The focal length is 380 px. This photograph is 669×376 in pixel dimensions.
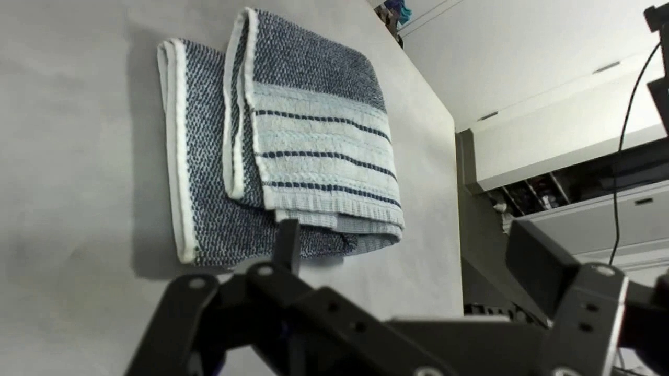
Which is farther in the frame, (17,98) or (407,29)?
(407,29)

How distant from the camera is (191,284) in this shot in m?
0.10

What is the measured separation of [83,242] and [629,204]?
367.7 cm

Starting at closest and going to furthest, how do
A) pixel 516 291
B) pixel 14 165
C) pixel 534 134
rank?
pixel 14 165
pixel 534 134
pixel 516 291

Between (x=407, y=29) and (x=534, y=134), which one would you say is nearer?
(x=407, y=29)

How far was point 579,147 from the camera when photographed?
2589 millimetres

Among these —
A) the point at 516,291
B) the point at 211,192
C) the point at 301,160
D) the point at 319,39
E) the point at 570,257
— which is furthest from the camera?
the point at 516,291

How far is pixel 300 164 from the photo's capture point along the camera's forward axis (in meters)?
0.29

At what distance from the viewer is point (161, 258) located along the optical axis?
23.9cm

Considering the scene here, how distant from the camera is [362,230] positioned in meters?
0.32

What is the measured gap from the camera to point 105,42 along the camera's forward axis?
10.00 inches

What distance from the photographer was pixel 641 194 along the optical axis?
2863mm

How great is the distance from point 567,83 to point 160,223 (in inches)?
121.89

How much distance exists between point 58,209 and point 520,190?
3567mm

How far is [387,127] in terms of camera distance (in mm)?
366

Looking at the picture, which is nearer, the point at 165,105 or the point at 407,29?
the point at 165,105

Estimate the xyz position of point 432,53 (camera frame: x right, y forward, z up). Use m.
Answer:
(0.693, 2.743, 0.975)

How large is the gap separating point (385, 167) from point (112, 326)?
23.3 cm

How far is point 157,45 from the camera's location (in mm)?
284

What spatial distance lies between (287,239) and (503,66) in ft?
9.74

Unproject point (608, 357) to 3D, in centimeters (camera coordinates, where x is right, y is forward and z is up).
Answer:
(5.2, 7.3, -3.2)

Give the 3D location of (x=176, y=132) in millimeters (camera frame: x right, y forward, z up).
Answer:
(-105, 253, 38)

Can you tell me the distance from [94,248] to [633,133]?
3023 millimetres
